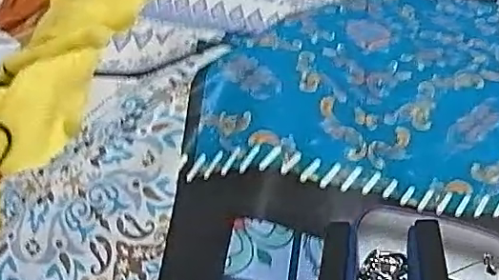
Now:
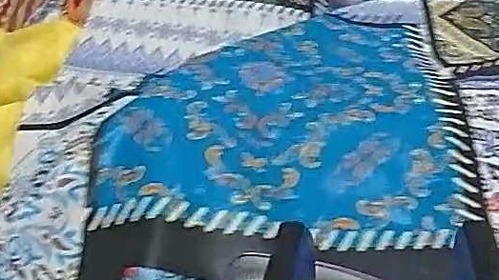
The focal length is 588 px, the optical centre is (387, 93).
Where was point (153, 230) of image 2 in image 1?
[262, 181]
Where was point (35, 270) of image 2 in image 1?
[121, 219]
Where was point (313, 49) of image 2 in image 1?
[411, 14]
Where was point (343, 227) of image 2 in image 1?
[457, 190]
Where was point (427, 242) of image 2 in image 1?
out of view
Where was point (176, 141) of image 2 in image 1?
[285, 90]
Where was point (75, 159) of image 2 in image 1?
[172, 104]
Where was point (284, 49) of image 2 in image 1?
[384, 11]
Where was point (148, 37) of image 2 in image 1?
out of view
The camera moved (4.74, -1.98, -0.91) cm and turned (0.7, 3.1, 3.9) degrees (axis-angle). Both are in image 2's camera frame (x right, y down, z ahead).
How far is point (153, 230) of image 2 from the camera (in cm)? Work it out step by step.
Match in image 1: (262, 181)
Lens distortion: too large to triangulate
Depth ~ 26.8 cm
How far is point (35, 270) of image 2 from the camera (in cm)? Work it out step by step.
Match in image 1: (121, 219)
Lens distortion: too large to triangulate
Depth ~ 25.7 cm
